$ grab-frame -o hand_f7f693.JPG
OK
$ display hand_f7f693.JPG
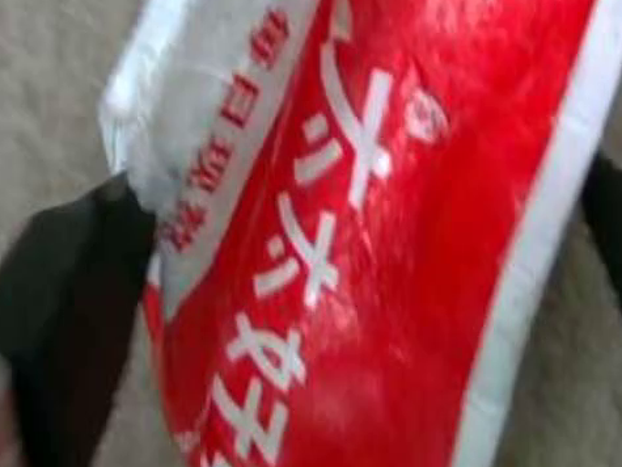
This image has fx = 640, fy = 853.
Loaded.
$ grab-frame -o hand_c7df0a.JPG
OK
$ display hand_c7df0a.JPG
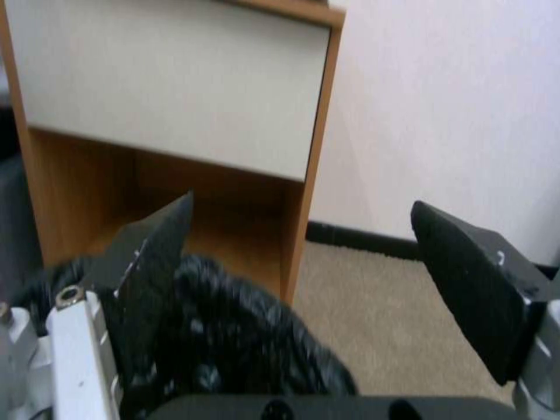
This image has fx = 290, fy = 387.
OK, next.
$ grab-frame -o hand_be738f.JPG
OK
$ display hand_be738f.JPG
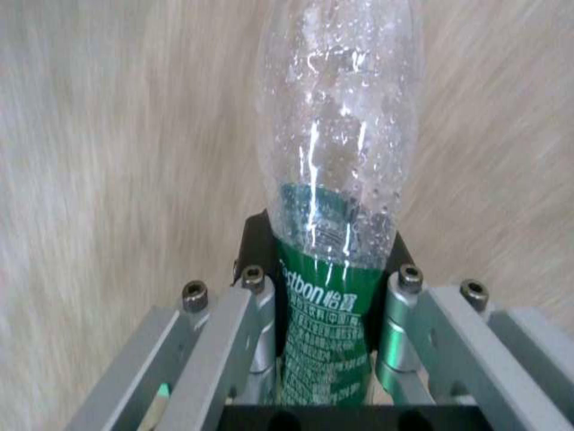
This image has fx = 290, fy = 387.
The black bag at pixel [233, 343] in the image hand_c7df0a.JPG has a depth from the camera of 237 millimeters.
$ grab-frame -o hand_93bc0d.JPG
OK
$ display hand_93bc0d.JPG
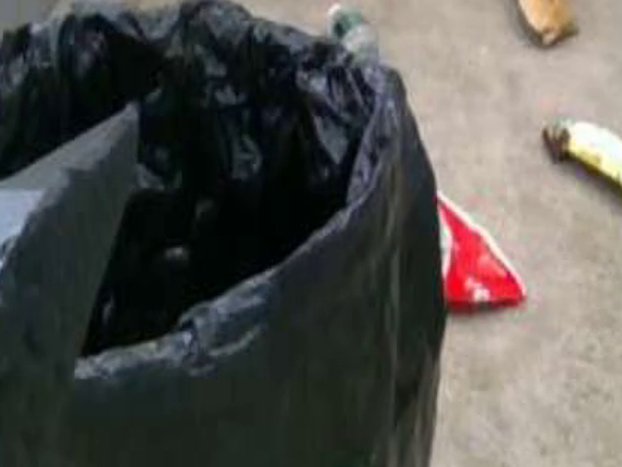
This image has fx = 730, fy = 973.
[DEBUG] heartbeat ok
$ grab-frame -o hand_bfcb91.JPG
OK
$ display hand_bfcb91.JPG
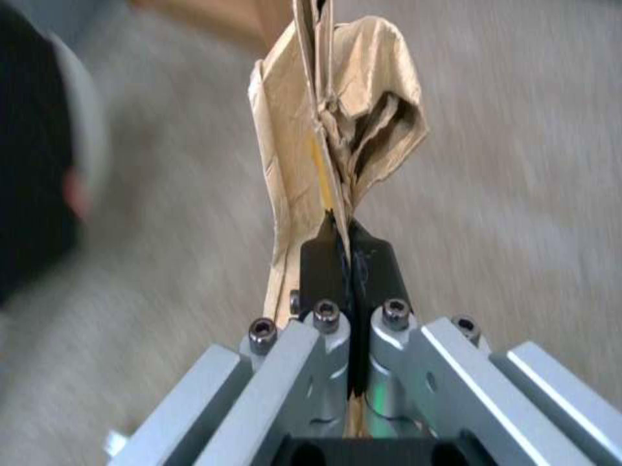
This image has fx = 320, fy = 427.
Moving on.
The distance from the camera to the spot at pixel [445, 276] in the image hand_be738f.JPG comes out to 265 millimeters.
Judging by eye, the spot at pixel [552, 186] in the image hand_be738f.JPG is 266 millimeters from the camera.
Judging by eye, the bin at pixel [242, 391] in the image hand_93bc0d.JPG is 268 millimeters from the camera.
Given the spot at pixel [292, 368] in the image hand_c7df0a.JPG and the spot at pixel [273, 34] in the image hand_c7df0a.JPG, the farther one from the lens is the spot at pixel [273, 34] in the image hand_c7df0a.JPG.
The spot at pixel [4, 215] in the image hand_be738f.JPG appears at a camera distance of 284 millimeters.
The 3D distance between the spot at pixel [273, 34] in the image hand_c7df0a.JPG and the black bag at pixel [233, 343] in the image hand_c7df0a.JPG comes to 243 millimeters.
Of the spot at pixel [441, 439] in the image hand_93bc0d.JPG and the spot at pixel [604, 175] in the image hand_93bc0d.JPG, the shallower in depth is the spot at pixel [441, 439] in the image hand_93bc0d.JPG.
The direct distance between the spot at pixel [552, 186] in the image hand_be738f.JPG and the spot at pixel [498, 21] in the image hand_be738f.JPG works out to 127 millimeters.
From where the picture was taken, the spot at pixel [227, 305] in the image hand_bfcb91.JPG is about 465 millimeters away.
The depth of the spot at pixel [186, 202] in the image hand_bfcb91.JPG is 536 millimeters.
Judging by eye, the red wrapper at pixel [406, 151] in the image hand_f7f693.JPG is 117 millimeters from the camera.
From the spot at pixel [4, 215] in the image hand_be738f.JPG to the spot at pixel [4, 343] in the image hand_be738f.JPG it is 92 millimeters.
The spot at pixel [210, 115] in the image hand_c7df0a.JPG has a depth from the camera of 349 millimeters.
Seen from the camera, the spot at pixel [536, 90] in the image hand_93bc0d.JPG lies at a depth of 959 millimeters.
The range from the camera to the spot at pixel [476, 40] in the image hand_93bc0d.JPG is 1087 millimeters.
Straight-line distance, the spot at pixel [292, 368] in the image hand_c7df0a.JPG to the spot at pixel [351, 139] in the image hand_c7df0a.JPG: 574 millimeters.
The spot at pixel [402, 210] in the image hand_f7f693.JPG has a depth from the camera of 117 millimeters.
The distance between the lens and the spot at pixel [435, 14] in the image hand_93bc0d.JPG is 1164 millimeters.
